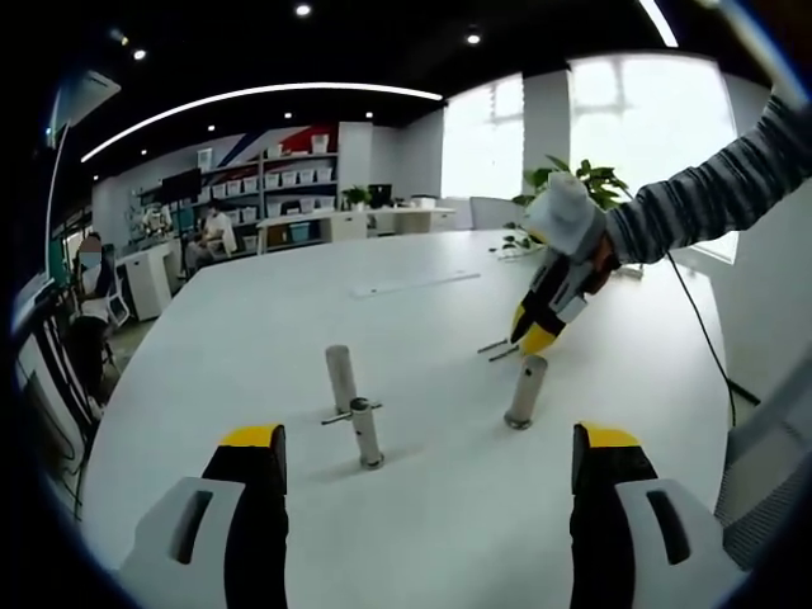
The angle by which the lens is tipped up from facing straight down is 67°.
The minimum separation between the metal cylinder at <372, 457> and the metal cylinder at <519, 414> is 11cm.
